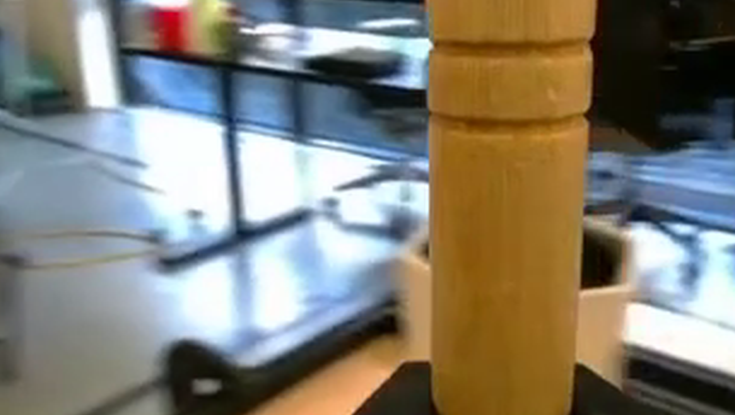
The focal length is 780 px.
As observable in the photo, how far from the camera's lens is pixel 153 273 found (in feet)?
9.367

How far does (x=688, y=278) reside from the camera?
2.544 m

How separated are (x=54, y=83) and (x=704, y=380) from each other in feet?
16.089

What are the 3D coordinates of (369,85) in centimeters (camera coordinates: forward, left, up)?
(206.3, -1.0, 31.3)

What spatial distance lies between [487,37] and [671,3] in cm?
12.2

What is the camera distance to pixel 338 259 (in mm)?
2973

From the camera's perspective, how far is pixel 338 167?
3972 mm

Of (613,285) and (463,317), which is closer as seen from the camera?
(463,317)

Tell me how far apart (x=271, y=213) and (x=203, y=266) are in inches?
21.04

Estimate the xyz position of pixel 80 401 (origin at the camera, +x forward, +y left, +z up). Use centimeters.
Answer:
(207.1, 75.3, -51.4)

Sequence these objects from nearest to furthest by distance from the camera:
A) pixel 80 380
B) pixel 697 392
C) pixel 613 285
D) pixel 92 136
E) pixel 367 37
pixel 613 285
pixel 697 392
pixel 80 380
pixel 367 37
pixel 92 136

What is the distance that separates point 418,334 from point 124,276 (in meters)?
2.547

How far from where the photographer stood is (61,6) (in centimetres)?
476.1

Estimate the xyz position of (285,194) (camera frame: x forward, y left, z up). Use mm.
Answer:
(3593, 365, 54)

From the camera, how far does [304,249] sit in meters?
3.051

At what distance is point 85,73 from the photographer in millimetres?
4892

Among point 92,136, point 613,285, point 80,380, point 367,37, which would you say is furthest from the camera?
point 92,136

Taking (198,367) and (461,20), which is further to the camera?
(198,367)

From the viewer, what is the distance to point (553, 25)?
0.243 feet

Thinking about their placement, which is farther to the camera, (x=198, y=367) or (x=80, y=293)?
(x=80, y=293)

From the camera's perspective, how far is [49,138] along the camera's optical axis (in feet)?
15.122

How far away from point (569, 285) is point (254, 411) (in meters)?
0.479

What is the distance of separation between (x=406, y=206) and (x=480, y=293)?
3.394 m
